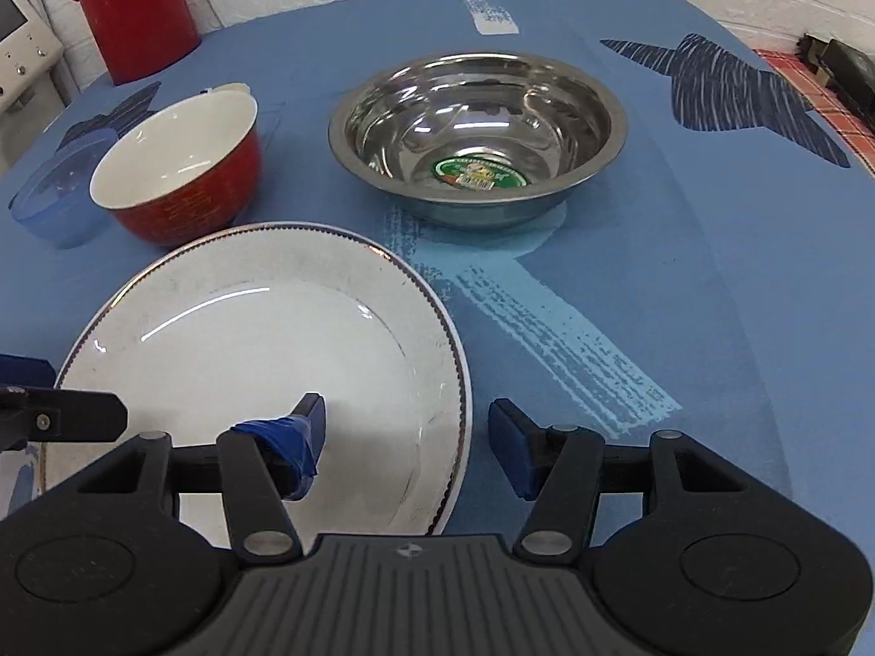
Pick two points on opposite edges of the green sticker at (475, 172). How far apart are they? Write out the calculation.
Physical size ≈ 5.0 cm
Endpoints: (432, 169), (523, 176)
Apparent size = √((523 - 432)² + (176 - 169)²) = 91 px
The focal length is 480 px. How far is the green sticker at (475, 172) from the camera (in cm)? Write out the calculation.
Distance = focal length · physical size / apparent size = 480 · 5.0 / 91 = 26.4 cm
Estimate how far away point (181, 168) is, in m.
0.28
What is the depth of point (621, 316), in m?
0.19
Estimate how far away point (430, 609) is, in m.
0.04
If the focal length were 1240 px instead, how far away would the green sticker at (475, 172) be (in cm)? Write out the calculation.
Distance = focal length · physical size / apparent size = 1240 · 5.0 / 91 = 68.1 cm
